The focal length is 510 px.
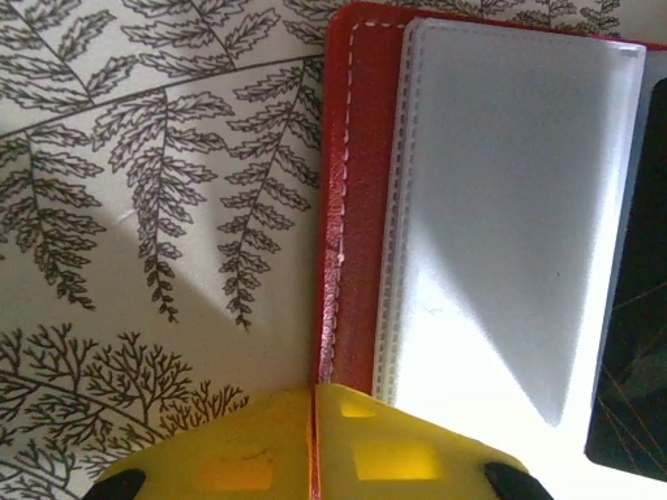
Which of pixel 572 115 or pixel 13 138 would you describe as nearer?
pixel 13 138

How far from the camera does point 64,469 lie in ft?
0.26

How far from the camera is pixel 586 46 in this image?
0.10 metres

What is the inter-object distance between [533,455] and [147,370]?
0.302ft

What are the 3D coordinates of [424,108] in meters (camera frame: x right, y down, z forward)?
(0.015, -0.023, 0.084)

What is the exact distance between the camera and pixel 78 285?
73 mm

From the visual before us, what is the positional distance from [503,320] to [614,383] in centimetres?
3.6

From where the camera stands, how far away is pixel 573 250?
0.11 meters

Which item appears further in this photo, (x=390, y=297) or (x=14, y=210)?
(x=390, y=297)

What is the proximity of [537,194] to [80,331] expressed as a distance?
0.08 meters

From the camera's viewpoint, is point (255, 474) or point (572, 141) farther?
point (572, 141)

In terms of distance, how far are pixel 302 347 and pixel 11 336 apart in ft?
0.15

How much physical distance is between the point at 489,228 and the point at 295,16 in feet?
0.17

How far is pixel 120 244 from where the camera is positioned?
0.07 meters

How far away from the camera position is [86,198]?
71 mm

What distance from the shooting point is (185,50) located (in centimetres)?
7.2

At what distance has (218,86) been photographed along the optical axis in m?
0.08

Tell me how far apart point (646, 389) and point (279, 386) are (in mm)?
80

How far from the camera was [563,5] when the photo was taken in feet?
0.34

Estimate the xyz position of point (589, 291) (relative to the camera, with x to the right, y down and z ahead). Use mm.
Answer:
(55, 9, 113)

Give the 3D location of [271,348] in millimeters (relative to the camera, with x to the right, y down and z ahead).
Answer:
(-11, 17, 91)
